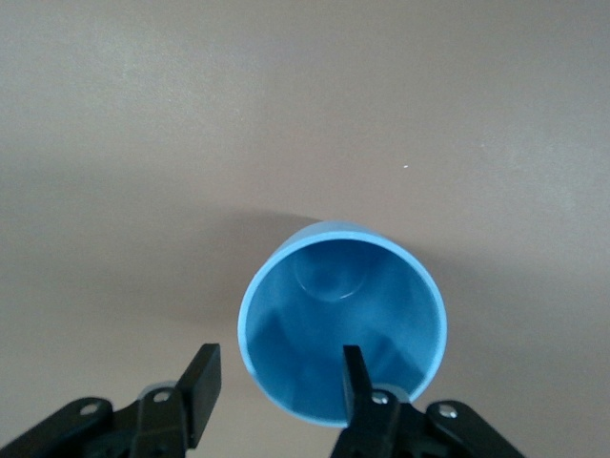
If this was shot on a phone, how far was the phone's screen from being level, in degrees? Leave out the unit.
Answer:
10
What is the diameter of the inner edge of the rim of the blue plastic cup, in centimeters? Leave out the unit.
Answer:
7
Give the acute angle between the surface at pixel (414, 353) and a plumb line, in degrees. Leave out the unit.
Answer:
1
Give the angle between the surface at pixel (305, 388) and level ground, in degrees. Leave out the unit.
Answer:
89
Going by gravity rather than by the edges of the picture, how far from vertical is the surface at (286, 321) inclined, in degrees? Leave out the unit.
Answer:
4
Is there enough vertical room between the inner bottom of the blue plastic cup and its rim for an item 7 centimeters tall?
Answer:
yes
